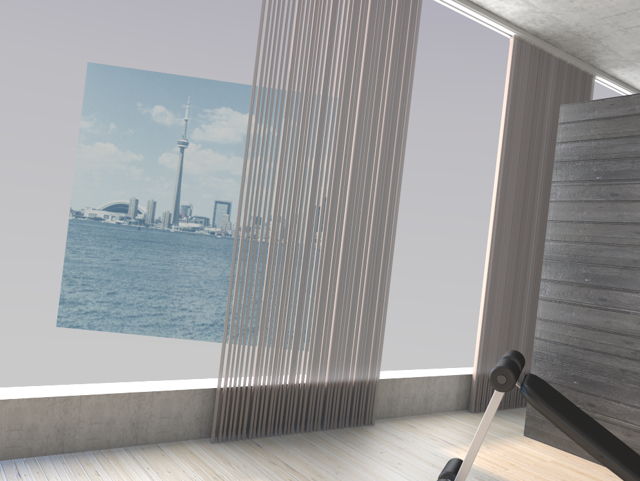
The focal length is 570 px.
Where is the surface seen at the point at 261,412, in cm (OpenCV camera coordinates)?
(-31, 92, 305)

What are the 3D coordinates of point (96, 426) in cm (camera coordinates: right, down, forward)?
(-103, 86, 264)

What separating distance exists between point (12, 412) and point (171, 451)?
726 millimetres

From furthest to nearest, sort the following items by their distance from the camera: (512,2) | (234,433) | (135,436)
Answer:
(512,2) → (234,433) → (135,436)

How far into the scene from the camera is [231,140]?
3241cm

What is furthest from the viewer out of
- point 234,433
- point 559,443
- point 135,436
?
point 559,443

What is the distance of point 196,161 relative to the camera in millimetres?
32207

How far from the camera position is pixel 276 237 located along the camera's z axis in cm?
305

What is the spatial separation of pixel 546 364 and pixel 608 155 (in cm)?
133

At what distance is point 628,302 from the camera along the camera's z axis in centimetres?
323

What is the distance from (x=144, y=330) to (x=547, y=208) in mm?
30237

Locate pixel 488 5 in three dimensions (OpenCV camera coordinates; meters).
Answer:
(1.12, -1.55, 3.79)

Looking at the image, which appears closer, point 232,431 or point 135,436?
point 135,436

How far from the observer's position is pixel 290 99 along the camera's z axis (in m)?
3.10

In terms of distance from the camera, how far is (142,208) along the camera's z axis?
105 ft

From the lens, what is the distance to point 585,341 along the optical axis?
11.2ft

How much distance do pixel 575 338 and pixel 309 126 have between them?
204 cm

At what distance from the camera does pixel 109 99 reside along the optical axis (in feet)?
104

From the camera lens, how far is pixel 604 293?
3.35 meters

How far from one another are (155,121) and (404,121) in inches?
1206

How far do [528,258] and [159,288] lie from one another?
29.7 metres

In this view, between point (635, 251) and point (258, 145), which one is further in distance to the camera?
point (635, 251)

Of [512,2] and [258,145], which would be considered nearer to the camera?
[258,145]
